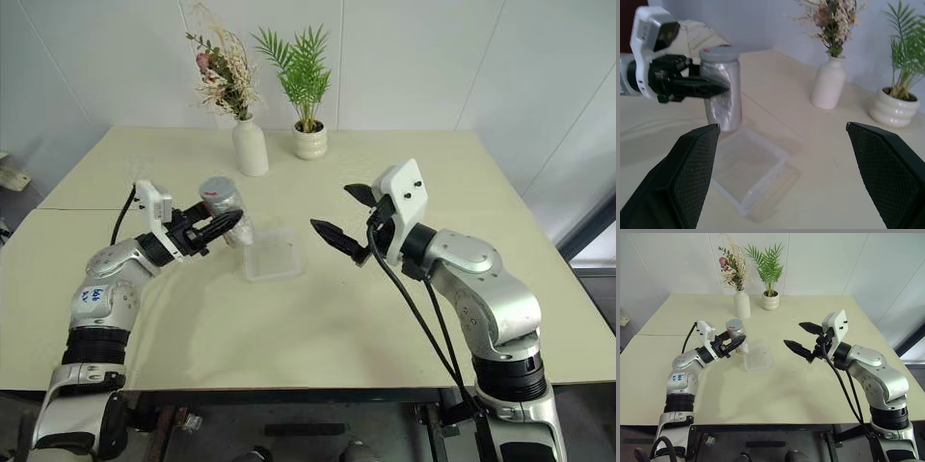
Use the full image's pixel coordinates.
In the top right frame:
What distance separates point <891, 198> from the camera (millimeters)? 67 mm
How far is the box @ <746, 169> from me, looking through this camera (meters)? 0.307 m
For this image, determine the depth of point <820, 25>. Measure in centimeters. 39.8 cm
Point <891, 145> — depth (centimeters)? 6.9 cm
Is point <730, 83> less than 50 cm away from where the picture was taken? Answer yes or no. yes
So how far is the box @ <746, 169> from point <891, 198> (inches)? 10.3 in
